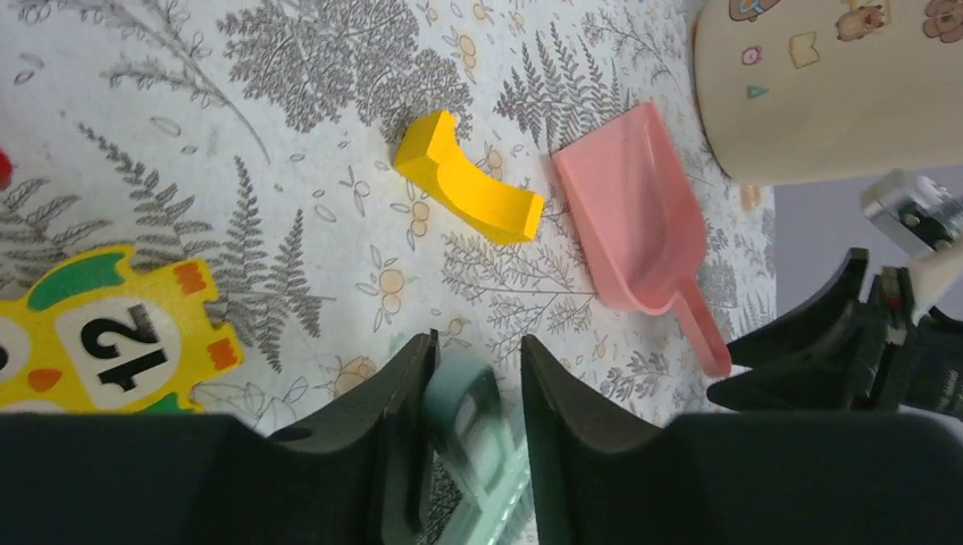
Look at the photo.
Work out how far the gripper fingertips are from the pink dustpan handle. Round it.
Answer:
approx. 10 inches
